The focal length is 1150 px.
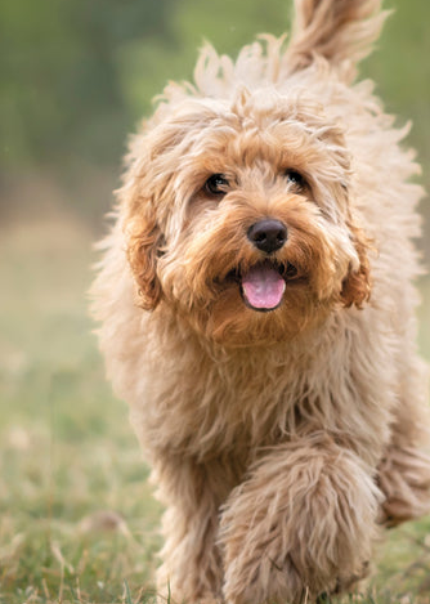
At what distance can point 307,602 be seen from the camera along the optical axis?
10.9 ft

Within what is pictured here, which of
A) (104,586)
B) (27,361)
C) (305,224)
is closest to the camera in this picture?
(305,224)

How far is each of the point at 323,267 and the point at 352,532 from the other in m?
0.85

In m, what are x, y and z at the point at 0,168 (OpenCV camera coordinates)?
(-3.54, -2.22, 19.10)

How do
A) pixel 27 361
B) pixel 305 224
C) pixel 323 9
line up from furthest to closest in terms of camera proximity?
pixel 27 361, pixel 323 9, pixel 305 224

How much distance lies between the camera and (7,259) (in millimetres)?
14686

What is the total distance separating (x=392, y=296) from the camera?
3.88 m

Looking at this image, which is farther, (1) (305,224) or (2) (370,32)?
(2) (370,32)

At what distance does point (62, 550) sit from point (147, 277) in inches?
49.6

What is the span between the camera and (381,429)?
3634mm

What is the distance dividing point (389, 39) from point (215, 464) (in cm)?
823

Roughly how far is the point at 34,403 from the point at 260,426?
373 centimetres

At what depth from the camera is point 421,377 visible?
4166mm

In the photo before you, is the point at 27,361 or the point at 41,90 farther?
the point at 41,90

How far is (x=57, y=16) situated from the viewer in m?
18.1

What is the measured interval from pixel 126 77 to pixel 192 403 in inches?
567

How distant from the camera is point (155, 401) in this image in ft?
11.8

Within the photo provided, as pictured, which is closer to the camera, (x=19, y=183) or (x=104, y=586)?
(x=104, y=586)

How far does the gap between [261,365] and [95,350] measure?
5.46m

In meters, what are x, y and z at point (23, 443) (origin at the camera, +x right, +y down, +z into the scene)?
(-0.97, 0.72, 5.87)

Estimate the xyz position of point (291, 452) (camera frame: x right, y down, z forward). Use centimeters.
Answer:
(23, 45, 348)

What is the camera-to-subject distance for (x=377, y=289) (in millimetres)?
3749

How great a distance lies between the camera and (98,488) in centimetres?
523
